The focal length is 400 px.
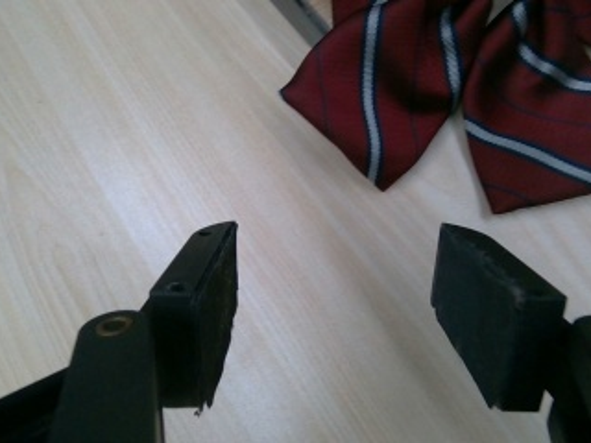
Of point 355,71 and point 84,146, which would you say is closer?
point 355,71

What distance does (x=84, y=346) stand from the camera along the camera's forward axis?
0.061 meters

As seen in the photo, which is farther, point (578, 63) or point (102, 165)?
point (102, 165)

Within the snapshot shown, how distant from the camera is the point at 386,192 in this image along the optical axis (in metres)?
0.176

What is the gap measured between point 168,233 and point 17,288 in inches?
3.25

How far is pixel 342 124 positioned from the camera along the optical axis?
0.514 feet

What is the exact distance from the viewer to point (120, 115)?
0.658 ft

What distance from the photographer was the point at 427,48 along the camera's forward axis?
0.154m

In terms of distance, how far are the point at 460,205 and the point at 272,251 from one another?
3.30 inches

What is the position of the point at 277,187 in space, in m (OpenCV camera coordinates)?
(-0.008, -0.016, 0.184)

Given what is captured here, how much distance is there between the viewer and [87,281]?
0.191m

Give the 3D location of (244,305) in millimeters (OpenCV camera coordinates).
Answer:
(-23, 37, 178)

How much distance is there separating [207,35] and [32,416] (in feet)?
0.605

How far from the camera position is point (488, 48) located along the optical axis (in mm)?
156

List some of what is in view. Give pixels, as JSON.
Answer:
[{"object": "striped tie", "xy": [468, 83]}]

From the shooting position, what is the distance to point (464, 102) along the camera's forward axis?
0.538ft

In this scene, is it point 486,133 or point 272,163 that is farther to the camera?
point 272,163

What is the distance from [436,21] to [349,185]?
0.072 metres
